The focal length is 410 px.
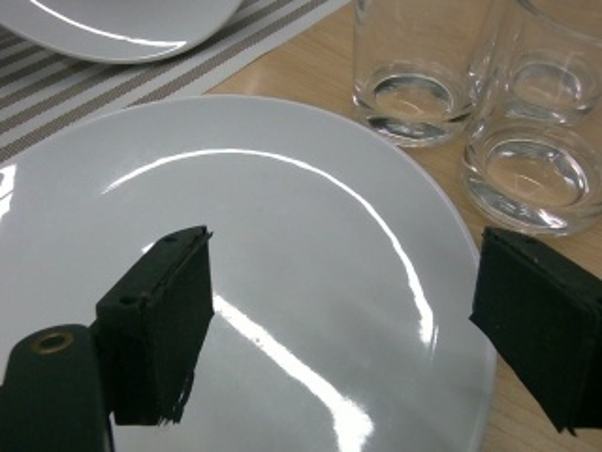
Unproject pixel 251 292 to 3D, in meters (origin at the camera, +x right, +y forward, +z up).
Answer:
(-0.019, 0.154, -0.025)

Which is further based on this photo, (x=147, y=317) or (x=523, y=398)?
(x=523, y=398)

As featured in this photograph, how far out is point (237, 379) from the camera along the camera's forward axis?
0.134 m

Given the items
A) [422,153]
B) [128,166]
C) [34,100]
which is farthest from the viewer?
[34,100]

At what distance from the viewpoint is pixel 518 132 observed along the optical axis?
0.147 meters

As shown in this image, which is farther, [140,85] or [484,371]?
[140,85]

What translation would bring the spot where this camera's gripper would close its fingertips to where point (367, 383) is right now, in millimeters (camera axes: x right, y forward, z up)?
(11, 17, -44)

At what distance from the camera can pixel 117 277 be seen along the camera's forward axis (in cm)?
15.9

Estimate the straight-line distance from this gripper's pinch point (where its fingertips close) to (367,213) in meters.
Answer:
0.060

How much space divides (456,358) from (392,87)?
12.8 cm

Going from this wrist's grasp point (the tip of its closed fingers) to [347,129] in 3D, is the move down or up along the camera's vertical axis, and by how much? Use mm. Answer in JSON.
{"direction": "up", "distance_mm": 50}

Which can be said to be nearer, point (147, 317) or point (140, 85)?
point (147, 317)

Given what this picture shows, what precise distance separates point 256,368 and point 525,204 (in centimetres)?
12.4

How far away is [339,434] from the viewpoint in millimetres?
121

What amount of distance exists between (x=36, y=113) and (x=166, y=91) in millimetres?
74

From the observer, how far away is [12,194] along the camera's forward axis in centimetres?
16.9

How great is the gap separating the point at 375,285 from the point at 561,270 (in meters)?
0.081

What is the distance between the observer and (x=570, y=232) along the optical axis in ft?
0.564

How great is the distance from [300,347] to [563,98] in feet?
0.386

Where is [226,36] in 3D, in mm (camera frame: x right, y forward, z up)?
(-52, 288, 133)

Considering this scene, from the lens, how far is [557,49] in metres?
0.120

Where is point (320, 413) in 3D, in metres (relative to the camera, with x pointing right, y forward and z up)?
(0.006, 0.126, -0.058)

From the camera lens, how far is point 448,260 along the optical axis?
14.3 cm

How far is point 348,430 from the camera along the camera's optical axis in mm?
122

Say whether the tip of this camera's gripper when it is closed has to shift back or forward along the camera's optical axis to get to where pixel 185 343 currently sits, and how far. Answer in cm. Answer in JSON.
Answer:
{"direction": "back", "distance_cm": 3.2}

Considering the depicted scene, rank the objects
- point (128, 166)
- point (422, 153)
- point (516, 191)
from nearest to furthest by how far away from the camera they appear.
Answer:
point (516, 191) → point (128, 166) → point (422, 153)

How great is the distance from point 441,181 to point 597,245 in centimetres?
7.0
